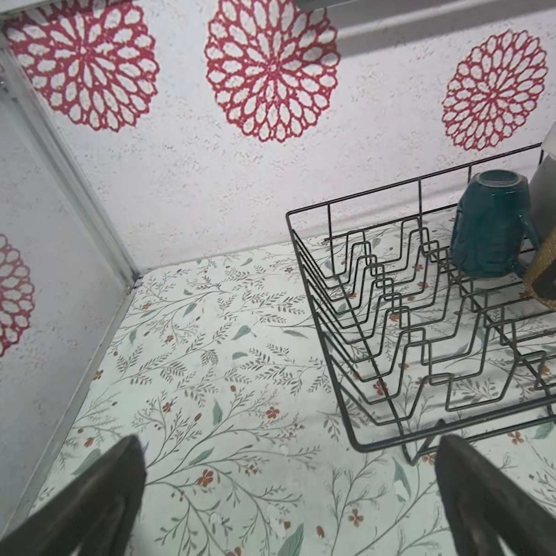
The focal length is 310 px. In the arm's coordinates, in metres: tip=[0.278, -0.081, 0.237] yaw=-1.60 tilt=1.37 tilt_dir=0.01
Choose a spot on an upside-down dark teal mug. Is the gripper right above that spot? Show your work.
Upside-down dark teal mug: pixel (489, 226)
Going straight down, the gripper lands: below the picture
Offset right in the picture ≈ 0.210 m
Offset up in the picture ≈ 0.283 m
Picture right, in the arm's axes = (cos(yaw), sin(yaw)) = (cos(-1.60), sin(-1.60)) = (-0.029, -1.000)
Picture up, in the arm's axes = (-sin(yaw), cos(yaw)) = (1.000, -0.029)
Move = offset right × picture right + offset up × picture up = 0.210 × (-0.029, -1.000) + 0.283 × (1.000, -0.029) = (0.277, -0.218) m
Target = tip + move = (0.278, -0.081) + (0.277, -0.218) = (0.555, -0.299) m
Length of the move = √(0.277² + (-0.218)²) = 0.352 m
Lined up (within 0.02 m)? 0.352 ≥ 0.02, so no
